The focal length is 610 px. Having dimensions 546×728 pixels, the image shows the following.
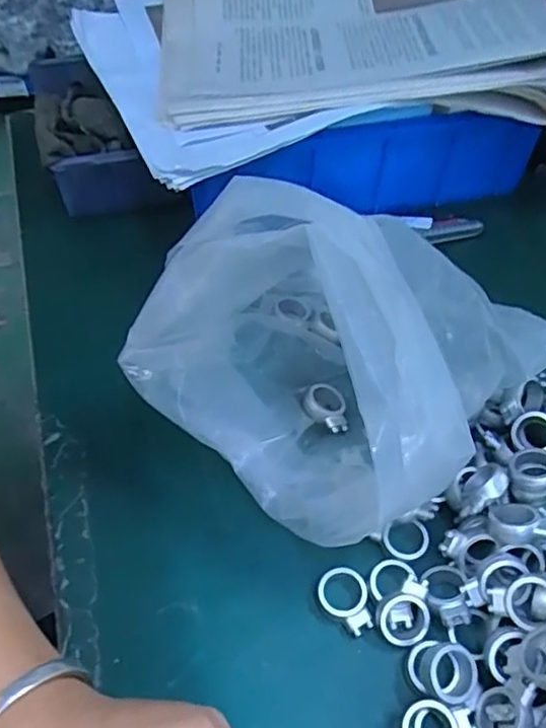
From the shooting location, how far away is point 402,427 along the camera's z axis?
242mm

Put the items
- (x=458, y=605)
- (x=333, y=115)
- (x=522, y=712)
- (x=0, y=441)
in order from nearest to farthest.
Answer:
(x=522, y=712), (x=458, y=605), (x=333, y=115), (x=0, y=441)

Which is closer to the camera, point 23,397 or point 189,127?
point 189,127

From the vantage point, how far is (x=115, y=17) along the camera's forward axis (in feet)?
1.654

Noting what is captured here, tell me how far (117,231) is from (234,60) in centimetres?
16.0

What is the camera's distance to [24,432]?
50.29 inches

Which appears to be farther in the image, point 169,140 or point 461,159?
point 461,159

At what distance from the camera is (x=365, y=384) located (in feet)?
0.800

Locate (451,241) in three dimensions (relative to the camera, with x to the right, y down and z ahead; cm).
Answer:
(13.9, -9.4, 47.1)

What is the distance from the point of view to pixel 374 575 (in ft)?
1.018

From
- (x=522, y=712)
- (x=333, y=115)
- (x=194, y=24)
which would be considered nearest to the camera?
(x=522, y=712)

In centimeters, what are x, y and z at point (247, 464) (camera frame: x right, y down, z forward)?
(-1.4, 5.6, 33.2)

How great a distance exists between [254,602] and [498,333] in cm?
18.7

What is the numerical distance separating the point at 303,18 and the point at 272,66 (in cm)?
6.7

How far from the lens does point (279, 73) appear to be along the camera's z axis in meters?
0.410

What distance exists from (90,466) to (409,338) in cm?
21.6

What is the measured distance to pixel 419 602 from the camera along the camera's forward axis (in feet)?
0.965

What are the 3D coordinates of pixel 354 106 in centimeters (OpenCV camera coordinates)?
(5.2, -16.1, 39.0)

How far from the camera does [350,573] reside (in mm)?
311

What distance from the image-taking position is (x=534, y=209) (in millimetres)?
501

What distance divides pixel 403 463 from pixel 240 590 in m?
0.124

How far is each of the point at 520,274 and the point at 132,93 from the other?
313 mm

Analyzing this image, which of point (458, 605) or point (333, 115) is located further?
point (333, 115)
